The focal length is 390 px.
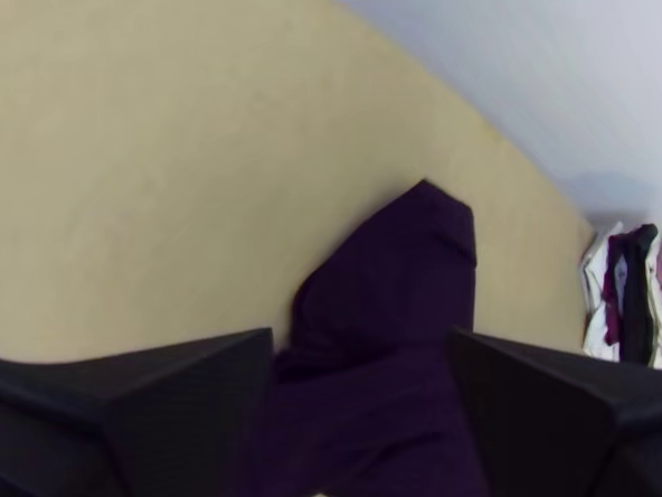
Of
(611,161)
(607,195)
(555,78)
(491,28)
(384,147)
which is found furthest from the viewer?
(607,195)

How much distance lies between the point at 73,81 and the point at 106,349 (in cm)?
18.5

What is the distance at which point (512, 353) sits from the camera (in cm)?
6.8

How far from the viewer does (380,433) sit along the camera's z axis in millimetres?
264

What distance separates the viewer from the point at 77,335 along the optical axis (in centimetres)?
20.6

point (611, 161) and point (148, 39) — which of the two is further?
point (611, 161)

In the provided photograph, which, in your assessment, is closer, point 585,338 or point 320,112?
point 320,112

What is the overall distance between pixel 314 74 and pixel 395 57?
0.11 metres

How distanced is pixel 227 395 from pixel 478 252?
0.39 m

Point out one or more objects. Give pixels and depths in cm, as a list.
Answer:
- shirt [387,288]: 30.3 cm

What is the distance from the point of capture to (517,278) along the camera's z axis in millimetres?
460

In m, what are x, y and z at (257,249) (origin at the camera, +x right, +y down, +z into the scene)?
(-0.054, 0.001, 0.280)

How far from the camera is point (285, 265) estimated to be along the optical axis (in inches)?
11.46

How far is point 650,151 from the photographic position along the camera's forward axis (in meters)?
0.48

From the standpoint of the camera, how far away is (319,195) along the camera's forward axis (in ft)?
1.02

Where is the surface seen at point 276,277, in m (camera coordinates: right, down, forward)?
(-0.041, 0.021, 0.286)

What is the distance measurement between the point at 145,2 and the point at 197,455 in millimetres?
313

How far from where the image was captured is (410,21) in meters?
0.41
